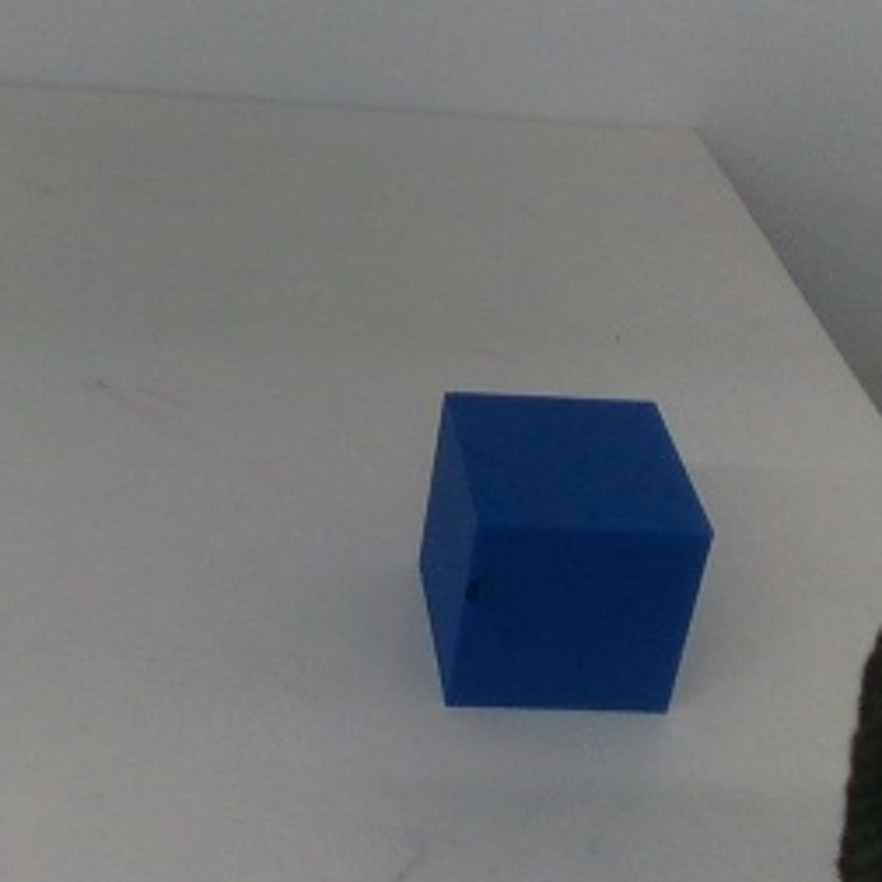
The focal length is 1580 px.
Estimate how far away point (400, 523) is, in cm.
40.2
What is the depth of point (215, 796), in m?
0.32
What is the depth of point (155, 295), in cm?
49.7
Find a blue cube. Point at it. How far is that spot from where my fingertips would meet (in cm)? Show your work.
Where the fingertips would meet: at (371, 739), depth ≈ 11.9 cm
Blue cube: at (568, 554), depth ≈ 32.3 cm
Ahead = object depth - fingertip depth = 32.3 - 11.9 = 20.4 cm
Right of the fingertips ≈ 5.3 cm
Down from the fingertips ≈ 1.7 cm
Straight-line distance = sqrt(ahead^2 + right^2 + down^2) = sqrt(20.4^2 + 5.3^2 + 1.7^2) = 21.1 cm
